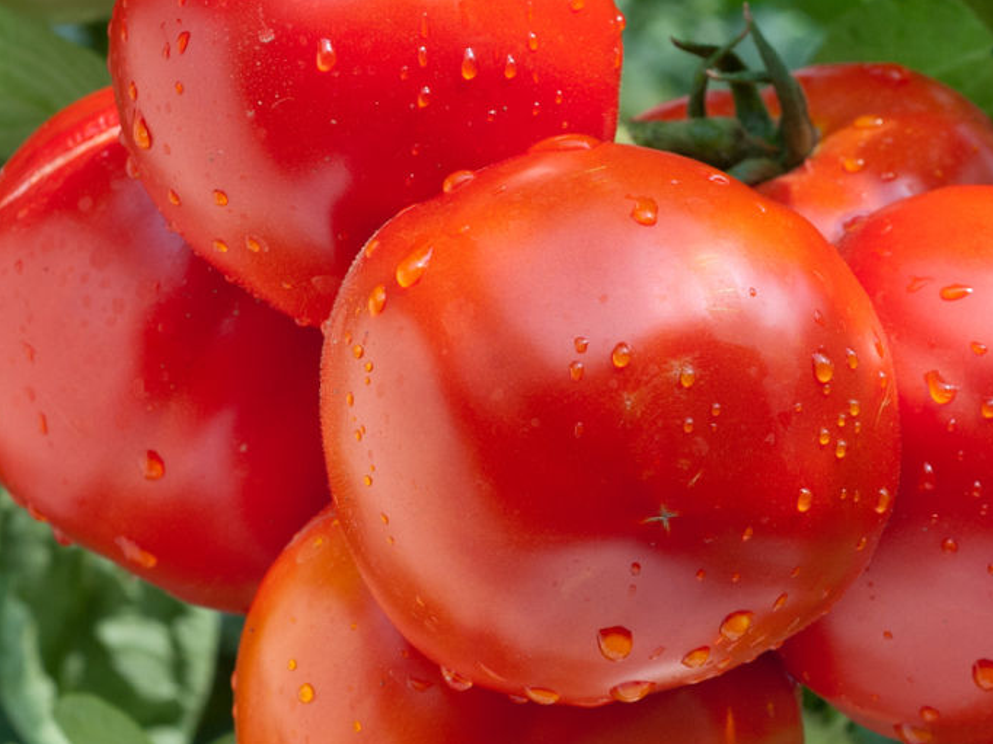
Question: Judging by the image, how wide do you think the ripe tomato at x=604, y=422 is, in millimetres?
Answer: About 72 mm.

